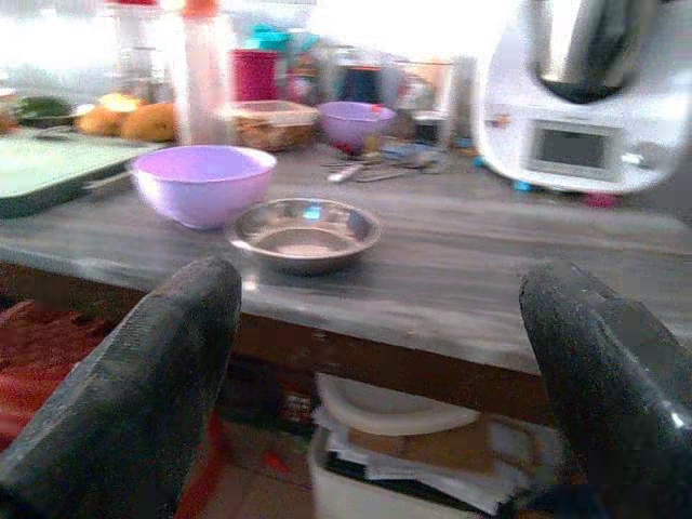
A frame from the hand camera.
I'd like to know the distance between the steel bowl at (x=305, y=229) and the spot at (x=411, y=119). Roughly is fine. Use a full sentence.
Between the steel bowl at (x=305, y=229) and the spot at (x=411, y=119), the distance is 382 millimeters.
What is the direct line distance between the spot at (x=442, y=476) and the spot at (x=111, y=140)? Roughly is fine. Use a full sentence.
From the spot at (x=442, y=476) to the spot at (x=111, y=140) it is 683 millimeters.
Estimate the real-world distance between the spot at (x=90, y=362) and the spot at (x=264, y=469). Roughly is fine. Use a full sentence.
Measured in 3D, the distance from the spot at (x=90, y=362) to the spot at (x=264, y=469) is 1047 millimeters.
Give me the range from the camera to the spot at (x=342, y=55). Roughly is fine. Use a full sentence.
From the look of it, the spot at (x=342, y=55) is 869 millimeters from the camera.
I'd like the distance from the camera to the steel bowl at (x=305, y=229). Roughly is fine. Use a full sentence.
The camera sees the steel bowl at (x=305, y=229) at a depth of 417 millimeters.
Report the depth value at the spot at (x=450, y=141). Roughly is fine. Tell me briefly.
The depth of the spot at (x=450, y=141) is 722 millimeters.
